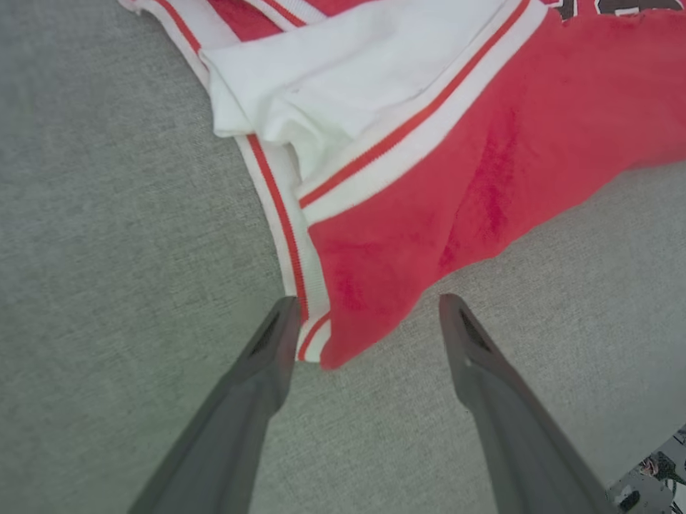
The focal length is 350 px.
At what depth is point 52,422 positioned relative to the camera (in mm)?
146

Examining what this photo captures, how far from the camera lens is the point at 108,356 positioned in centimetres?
15.0

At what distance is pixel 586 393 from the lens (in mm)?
190

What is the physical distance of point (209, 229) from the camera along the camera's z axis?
0.159 m

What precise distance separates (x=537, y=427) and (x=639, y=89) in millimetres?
217

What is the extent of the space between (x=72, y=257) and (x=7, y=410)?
6.4 centimetres

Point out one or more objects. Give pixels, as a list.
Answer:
- folded white sleeve (320, 92)

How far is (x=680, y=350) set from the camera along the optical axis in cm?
20.6

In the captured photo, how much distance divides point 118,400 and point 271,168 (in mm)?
115

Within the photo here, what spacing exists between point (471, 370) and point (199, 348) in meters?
0.119

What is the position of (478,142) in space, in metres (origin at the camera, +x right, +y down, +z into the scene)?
(0.062, -0.053, 0.155)

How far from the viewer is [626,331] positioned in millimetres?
194

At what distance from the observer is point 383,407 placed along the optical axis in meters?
0.167

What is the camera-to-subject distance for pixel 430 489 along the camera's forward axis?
0.174 meters

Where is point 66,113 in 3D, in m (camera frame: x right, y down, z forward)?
(-0.119, -0.062, 0.156)
